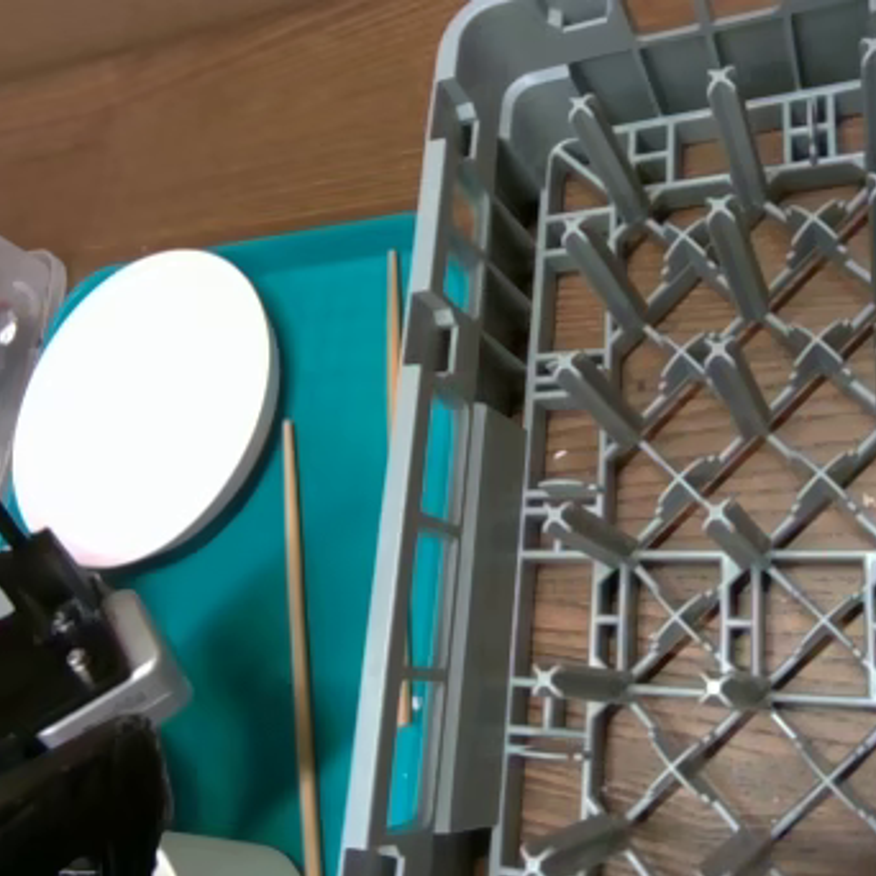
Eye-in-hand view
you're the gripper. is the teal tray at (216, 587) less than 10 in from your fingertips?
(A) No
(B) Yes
A
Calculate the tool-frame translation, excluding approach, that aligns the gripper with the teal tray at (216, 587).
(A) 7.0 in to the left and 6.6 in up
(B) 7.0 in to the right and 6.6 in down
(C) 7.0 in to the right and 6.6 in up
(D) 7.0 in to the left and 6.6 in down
D
